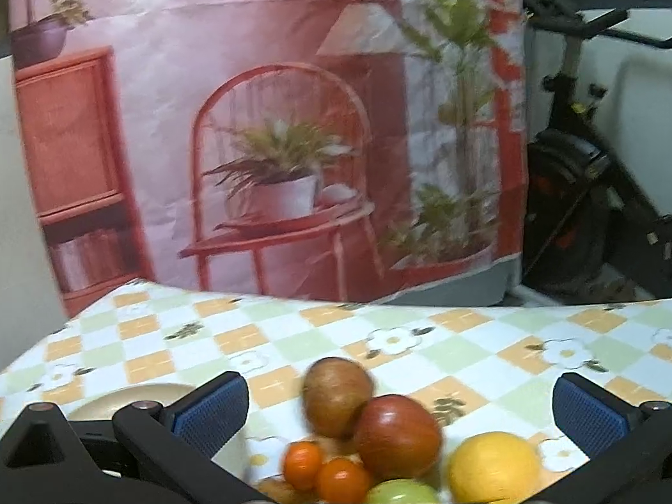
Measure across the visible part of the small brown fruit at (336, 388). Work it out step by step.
True size ≈ 6.1 cm
Opposite edges: (314, 430), (352, 361)
Apparent size = sqrt((352 - 314)^2 + (430 - 361)^2) = 79 px
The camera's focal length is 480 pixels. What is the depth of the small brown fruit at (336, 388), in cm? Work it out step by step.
Depth = focal length * true size / apparent size = 480 * 6.1 / 79 = 37.1 cm
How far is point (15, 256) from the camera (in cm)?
93.8
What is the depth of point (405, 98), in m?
1.09
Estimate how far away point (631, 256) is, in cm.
122.9
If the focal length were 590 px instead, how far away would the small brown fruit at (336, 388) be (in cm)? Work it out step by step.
Depth = focal length * true size / apparent size = 590 * 6.1 / 79 = 45.6 cm
